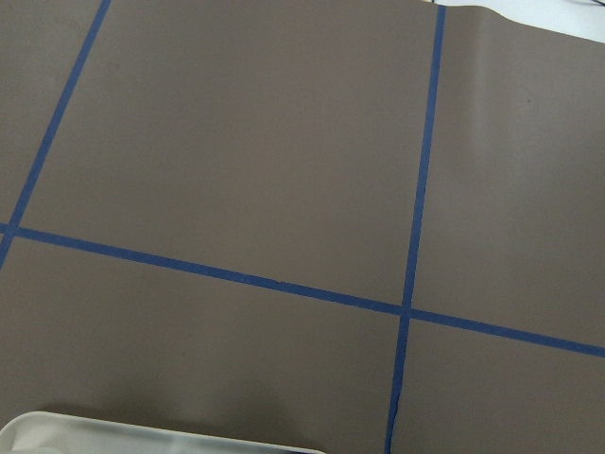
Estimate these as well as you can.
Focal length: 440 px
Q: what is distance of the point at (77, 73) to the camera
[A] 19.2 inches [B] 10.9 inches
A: A
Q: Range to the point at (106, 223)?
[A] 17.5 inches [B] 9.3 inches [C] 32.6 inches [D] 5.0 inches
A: A
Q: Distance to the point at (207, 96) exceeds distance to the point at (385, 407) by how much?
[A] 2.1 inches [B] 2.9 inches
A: B
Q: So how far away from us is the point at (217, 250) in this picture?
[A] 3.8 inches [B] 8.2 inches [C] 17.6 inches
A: C
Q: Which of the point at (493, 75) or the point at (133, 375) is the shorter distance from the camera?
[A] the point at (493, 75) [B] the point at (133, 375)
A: B
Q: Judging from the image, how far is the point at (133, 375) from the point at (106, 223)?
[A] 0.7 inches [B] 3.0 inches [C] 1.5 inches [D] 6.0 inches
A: D
